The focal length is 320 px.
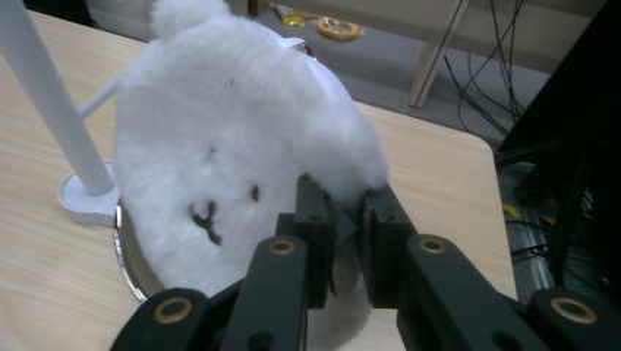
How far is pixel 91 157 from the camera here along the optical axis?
9.01 inches

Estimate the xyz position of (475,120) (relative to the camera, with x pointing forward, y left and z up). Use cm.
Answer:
(156.1, -81.4, 26.9)

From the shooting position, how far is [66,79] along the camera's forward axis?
1.194ft

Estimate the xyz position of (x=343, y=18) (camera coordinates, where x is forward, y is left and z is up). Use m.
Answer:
(1.155, -0.122, 0.573)

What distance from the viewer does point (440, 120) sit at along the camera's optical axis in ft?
5.059

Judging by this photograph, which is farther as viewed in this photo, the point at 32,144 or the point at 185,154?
the point at 32,144

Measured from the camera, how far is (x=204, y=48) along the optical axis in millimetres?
102

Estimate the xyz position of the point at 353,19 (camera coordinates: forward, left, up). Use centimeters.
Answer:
(115.5, -15.9, 56.7)

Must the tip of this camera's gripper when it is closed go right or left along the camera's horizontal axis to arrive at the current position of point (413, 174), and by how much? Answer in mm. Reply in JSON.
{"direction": "right", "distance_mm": 99}

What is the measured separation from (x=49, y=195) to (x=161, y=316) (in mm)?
281

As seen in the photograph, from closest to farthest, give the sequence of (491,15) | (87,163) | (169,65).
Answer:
1. (169,65)
2. (87,163)
3. (491,15)

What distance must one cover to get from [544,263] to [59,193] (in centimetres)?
115.5

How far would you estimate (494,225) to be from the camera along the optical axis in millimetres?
297

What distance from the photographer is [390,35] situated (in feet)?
7.137

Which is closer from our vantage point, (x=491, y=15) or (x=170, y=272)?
(x=170, y=272)

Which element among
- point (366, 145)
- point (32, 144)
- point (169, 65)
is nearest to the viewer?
point (366, 145)

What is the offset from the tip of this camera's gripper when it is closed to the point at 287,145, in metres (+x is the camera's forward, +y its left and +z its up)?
(-0.015, 0.016, 0.016)

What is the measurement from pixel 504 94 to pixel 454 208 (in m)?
1.766

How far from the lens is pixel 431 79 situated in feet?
5.015

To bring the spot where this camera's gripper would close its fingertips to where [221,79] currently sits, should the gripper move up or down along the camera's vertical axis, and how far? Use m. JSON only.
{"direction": "up", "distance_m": 0.038}

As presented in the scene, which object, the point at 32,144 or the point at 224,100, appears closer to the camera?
the point at 224,100

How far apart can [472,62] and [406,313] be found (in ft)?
7.179

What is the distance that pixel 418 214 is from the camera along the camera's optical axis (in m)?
0.295

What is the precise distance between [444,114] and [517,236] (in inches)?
29.30

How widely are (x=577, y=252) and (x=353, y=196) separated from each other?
4.042 feet

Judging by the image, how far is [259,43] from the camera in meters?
0.098

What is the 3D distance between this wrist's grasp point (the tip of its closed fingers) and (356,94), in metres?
1.611
